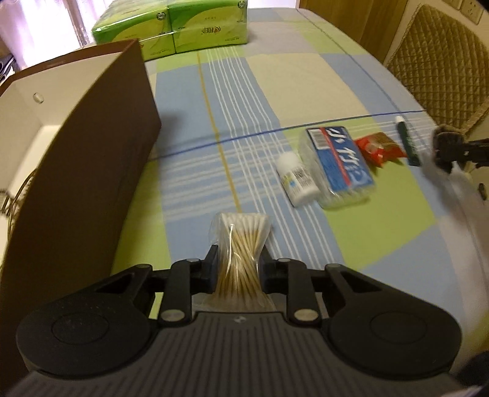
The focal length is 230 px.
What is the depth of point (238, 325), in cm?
5.8
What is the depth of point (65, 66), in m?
0.163
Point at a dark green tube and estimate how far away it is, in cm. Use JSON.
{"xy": [406, 140], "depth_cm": 24.4}
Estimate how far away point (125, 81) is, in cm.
15.4
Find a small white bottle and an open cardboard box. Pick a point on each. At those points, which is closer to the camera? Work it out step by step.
Small white bottle: at (295, 179), depth ≈ 19.4 cm
Open cardboard box: at (79, 170), depth ≈ 12.2 cm
Compare the depths: 12.2 < 19.4
Closer: open cardboard box
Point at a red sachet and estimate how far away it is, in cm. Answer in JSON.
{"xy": [379, 148], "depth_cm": 21.3}
